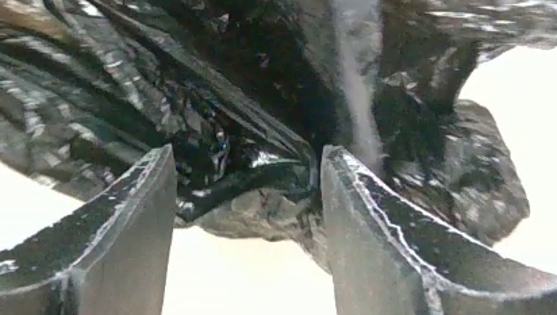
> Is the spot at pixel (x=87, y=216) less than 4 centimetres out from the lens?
No.
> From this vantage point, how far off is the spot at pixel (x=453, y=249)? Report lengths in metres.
0.085 metres.
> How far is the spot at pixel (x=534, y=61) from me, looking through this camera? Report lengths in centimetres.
48.0 centimetres.
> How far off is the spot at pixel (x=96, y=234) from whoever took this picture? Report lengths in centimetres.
9.0 centimetres.
